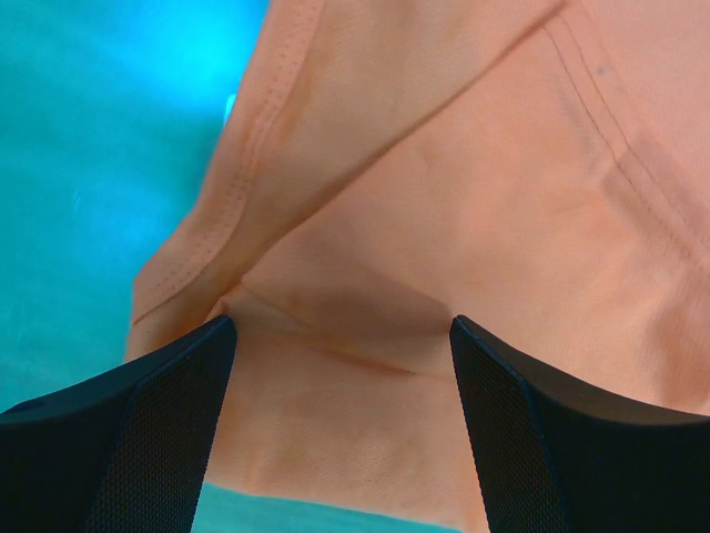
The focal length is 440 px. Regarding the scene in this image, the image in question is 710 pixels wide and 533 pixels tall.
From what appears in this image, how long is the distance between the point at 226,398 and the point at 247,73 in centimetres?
11.2

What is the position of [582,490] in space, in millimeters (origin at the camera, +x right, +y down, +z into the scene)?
(33, 32, 63)

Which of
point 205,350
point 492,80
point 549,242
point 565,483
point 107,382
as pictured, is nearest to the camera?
point 565,483

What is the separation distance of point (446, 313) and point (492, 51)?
9.2 centimetres

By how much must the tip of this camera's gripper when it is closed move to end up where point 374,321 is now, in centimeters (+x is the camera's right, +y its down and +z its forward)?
(1.2, 0.0, 1.3)

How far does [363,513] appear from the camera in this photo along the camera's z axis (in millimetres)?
189

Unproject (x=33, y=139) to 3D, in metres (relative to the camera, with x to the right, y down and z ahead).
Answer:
(-0.097, -0.039, 0.128)

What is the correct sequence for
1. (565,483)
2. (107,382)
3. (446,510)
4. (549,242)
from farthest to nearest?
1. (446,510)
2. (549,242)
3. (107,382)
4. (565,483)

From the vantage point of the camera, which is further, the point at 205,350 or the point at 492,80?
the point at 492,80

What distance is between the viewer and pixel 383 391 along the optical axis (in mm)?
172

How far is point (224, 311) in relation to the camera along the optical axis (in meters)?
0.152

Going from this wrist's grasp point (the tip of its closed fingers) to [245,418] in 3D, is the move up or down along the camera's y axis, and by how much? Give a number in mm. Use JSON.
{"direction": "down", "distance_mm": 37}

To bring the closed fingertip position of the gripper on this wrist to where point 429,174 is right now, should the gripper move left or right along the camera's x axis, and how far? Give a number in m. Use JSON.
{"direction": "right", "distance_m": 0.031}

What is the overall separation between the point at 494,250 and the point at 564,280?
0.034 metres

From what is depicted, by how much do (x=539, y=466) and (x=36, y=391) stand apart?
0.164 meters

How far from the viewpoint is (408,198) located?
0.151 metres

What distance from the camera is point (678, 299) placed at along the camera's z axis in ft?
0.598

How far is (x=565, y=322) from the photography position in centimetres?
17.8

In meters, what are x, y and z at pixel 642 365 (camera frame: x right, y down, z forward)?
(0.126, 0.042, 0.190)

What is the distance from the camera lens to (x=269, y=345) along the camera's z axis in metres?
0.161

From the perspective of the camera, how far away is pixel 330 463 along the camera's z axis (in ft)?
0.568

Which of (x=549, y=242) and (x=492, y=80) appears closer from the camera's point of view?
(x=492, y=80)

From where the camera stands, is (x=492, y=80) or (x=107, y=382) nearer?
(x=107, y=382)

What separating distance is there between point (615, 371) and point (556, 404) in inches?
5.55

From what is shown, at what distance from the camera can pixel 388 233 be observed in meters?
0.152

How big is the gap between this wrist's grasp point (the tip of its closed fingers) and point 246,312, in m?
0.033

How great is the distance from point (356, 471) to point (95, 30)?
0.176 metres
